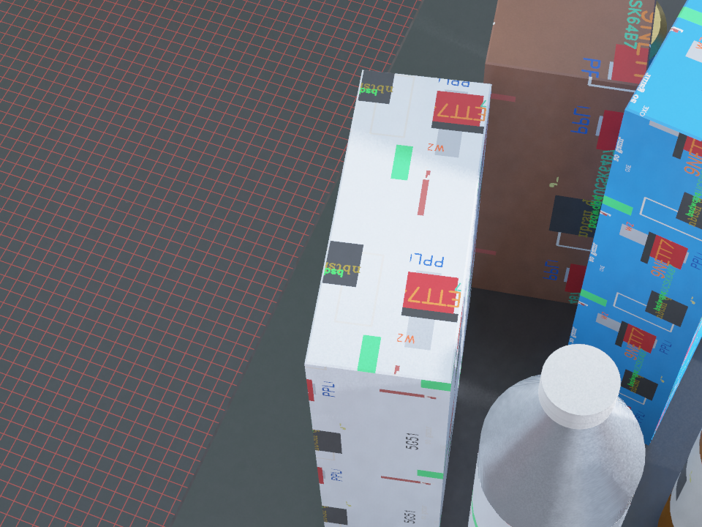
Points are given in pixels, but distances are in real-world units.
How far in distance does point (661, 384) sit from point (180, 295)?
110.3cm

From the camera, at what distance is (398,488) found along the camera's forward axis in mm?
653

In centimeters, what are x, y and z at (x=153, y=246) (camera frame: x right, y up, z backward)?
(-25.1, 2.2, -175.9)

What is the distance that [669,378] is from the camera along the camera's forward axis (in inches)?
26.47

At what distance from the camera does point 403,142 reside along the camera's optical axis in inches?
23.79

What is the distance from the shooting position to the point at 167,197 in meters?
1.796

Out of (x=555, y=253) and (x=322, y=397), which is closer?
(x=322, y=397)

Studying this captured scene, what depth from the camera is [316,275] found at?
0.800 m

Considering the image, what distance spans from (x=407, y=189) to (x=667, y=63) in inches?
4.80

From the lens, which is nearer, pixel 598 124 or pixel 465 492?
pixel 598 124

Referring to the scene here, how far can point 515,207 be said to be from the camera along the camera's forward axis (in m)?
0.713

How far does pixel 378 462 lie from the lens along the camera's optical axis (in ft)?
2.064

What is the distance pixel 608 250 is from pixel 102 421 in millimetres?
1122

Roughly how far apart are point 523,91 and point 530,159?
0.053 meters

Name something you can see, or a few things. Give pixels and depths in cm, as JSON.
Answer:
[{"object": "bottle", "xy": [559, 448], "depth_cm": 54.3}]

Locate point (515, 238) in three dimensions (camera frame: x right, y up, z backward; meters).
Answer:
(0.088, 0.014, -0.738)

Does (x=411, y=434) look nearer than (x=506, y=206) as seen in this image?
Yes

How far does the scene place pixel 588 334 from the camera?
0.679 meters
